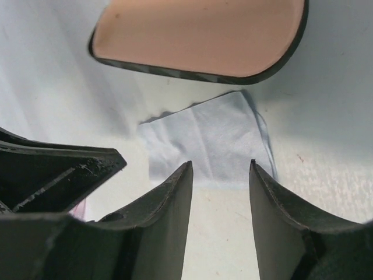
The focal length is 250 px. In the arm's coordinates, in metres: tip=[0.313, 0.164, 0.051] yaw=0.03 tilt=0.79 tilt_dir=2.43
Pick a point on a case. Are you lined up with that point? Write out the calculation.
Case: pixel (200, 29)
Where the gripper would land if it went straight down: (253, 147)
Gap right in the picture ~ -0.031 m
Gap up in the picture ~ 0.077 m
Picture right, in the arm's axes = (cos(yaw), sin(yaw)) = (cos(0.03), sin(0.03)) = (1.000, 0.030)
Picture up, in the arm's axes = (-sin(yaw), cos(yaw)) = (-0.030, 1.000)
Move = gap right * picture right + gap up * picture up = -0.031 * (1.000, 0.030) + 0.077 * (-0.030, 1.000) = (-0.033, 0.076) m
New position = tip + move = (0.313, 0.164) + (-0.033, 0.076) = (0.280, 0.240) m
Length of the move = sqrt((-0.033)**2 + 0.076**2) = 0.083 m
Lined up (within 0.02 m)? 0.083 >= 0.02, so no
